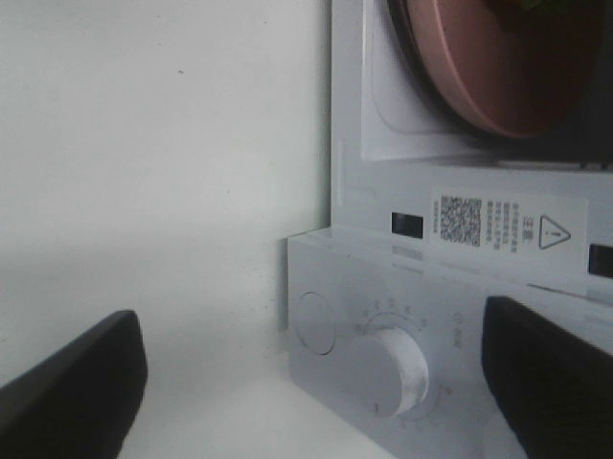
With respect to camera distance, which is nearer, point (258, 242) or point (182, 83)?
point (182, 83)

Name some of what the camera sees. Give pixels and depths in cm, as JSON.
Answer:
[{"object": "dial", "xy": [388, 367], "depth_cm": 20.7}, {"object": "round button", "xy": [313, 320], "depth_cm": 25.1}]

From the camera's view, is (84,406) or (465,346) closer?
(84,406)

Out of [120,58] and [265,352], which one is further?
[265,352]

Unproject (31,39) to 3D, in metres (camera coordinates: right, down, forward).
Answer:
(-0.115, -0.072, 0.201)

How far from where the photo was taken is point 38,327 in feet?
0.725

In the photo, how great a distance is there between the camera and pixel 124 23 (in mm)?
223

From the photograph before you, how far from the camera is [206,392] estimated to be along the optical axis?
0.285 metres

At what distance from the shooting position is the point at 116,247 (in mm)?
237

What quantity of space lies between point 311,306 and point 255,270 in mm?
54

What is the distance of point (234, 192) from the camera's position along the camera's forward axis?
0.273 metres

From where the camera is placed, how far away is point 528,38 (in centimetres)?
33.1

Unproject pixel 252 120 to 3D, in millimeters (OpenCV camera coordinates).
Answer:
(-31, -53, 273)

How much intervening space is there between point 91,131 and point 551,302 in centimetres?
20.2

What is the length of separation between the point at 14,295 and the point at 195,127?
0.375 ft

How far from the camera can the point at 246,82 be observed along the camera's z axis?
0.267 m

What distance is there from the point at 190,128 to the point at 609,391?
0.705ft

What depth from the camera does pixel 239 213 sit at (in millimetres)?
278
